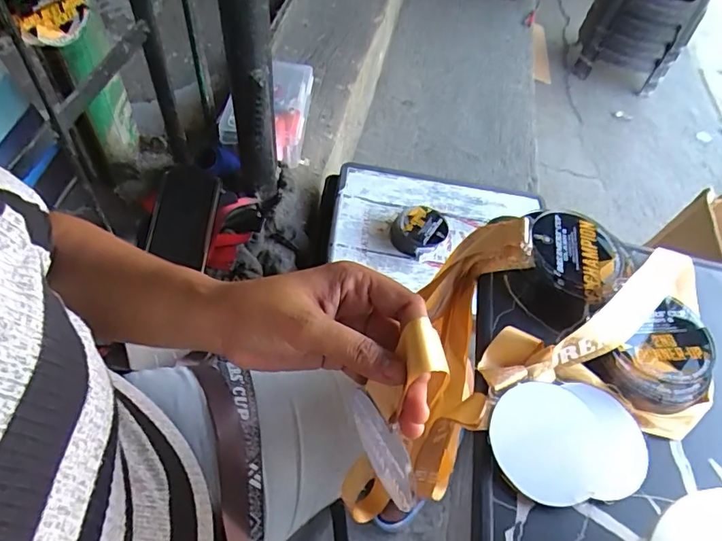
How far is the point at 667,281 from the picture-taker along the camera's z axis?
1.288 feet

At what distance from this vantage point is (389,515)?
2.922ft

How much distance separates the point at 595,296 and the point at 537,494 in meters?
0.15

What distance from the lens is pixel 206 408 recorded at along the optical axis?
49.5 centimetres

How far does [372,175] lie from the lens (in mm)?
874

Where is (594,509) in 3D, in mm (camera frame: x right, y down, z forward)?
(140, 143, 307)

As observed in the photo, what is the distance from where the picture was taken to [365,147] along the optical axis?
128.7cm

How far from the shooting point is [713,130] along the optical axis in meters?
1.67

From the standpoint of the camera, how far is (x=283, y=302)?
271mm

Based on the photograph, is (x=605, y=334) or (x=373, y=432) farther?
(x=605, y=334)

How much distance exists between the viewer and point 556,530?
0.30 m

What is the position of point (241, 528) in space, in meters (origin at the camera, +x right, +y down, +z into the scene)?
(-0.108, 0.233, 0.461)

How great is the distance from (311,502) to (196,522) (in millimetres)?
216

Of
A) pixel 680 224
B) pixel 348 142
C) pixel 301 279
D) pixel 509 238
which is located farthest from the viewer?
pixel 348 142

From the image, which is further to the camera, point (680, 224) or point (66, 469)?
point (680, 224)

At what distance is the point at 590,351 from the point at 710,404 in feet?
0.31

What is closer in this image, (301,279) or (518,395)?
(301,279)

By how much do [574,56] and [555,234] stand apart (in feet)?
5.36

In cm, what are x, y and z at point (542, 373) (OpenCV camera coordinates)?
(12.2, 6.9, 34.2)

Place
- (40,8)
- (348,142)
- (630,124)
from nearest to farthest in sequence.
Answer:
1. (40,8)
2. (348,142)
3. (630,124)

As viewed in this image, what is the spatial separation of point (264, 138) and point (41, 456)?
22.07 inches

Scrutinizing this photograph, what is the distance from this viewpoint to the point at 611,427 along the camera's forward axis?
12.99 inches

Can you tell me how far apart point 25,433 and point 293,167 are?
0.75m
